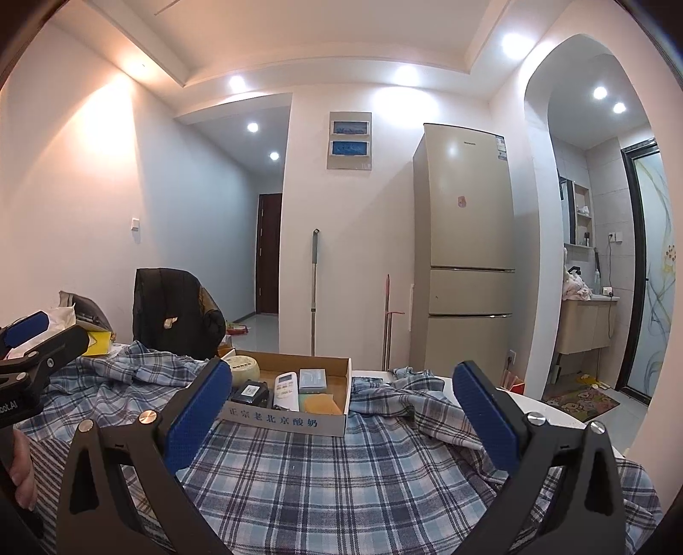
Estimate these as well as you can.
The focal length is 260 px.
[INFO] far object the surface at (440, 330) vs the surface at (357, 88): The surface at (357, 88).
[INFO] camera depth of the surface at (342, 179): 1.77 meters.
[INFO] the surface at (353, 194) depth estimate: 1.77 meters.
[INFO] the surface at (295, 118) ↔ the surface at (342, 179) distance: 0.68 meters.
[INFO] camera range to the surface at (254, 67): 1.44 meters.
